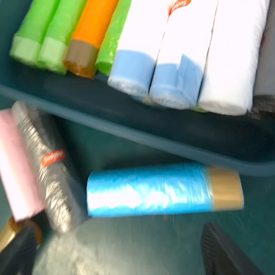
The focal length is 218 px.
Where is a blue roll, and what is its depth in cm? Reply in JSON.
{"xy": [148, 190], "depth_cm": 21.5}
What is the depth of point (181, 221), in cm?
23.8
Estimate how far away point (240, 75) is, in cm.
17.8
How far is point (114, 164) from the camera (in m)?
0.27
